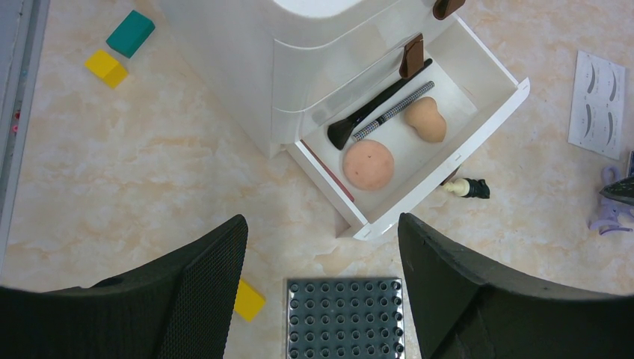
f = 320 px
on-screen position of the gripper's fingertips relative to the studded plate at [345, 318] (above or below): above
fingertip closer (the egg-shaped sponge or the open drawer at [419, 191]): the open drawer
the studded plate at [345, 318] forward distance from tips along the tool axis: 27 mm
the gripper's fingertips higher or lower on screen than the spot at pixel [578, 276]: higher
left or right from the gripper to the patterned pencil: right
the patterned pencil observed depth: 391 mm
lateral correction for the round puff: right
